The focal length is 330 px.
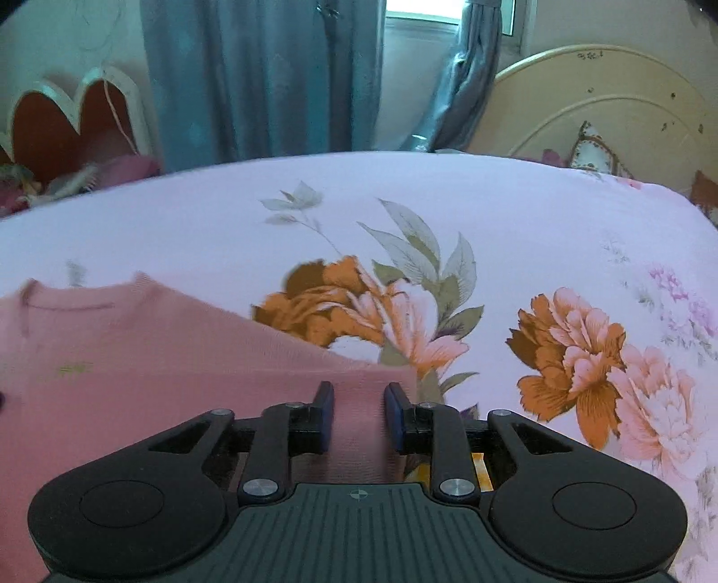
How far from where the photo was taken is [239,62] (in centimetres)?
80.6

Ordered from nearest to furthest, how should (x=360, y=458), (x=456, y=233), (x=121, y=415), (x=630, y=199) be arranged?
(x=360, y=458), (x=121, y=415), (x=456, y=233), (x=630, y=199)

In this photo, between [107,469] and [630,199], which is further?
[630,199]

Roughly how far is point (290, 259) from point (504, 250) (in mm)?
169

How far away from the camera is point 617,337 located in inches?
7.56

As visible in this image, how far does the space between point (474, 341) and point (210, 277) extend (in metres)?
0.19

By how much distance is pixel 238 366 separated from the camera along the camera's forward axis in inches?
6.96

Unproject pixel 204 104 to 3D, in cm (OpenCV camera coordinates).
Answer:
(-52.6, -71.2, 88.9)

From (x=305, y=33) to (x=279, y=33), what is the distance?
0.08 metres

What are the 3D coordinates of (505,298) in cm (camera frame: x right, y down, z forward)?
(10.2, -0.9, 21.5)

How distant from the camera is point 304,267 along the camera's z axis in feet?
0.76

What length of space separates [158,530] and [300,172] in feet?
1.11

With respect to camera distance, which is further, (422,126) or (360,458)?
(422,126)

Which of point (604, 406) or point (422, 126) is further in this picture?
point (422, 126)

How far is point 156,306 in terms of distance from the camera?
203 mm

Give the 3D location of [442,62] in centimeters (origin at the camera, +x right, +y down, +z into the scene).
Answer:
(28.0, -83.8, 86.0)

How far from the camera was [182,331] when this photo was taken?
19.2 centimetres

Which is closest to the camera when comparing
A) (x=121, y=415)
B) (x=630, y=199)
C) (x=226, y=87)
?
(x=121, y=415)

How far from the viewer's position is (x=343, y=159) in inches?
13.33

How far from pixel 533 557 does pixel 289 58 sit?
1.17m

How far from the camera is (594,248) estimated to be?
258 millimetres

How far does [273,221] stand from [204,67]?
1000mm

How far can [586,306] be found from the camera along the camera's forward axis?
0.21 metres
